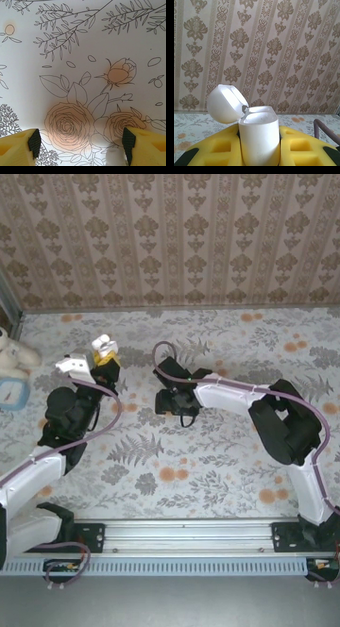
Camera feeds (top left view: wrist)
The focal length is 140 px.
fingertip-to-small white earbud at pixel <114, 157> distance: 31 millimeters
